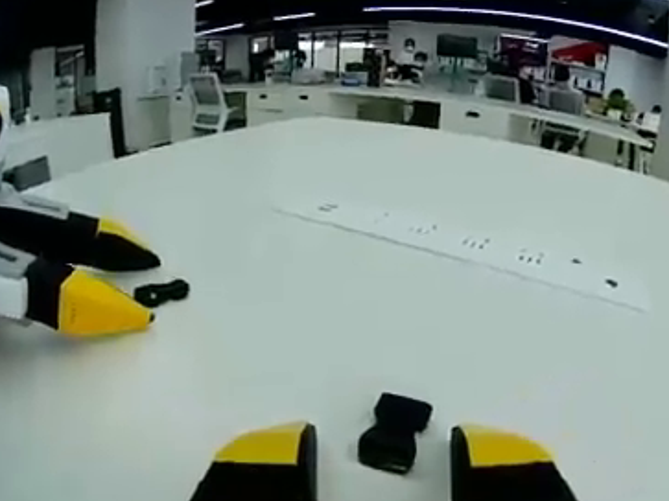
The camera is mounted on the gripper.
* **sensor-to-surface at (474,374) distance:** 15.8 centimetres
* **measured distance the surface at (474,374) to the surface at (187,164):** 51.9 centimetres
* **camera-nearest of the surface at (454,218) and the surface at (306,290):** the surface at (306,290)
